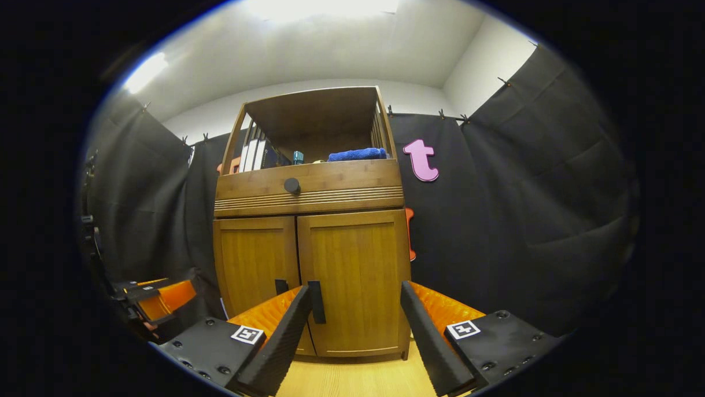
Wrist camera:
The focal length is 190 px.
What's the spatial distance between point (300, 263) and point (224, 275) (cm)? 25 cm
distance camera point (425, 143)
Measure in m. 1.08 m
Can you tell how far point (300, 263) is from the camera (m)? 0.43 m
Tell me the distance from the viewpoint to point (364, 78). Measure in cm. 223 cm
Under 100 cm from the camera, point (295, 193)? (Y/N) Y
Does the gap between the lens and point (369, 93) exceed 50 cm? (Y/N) Y
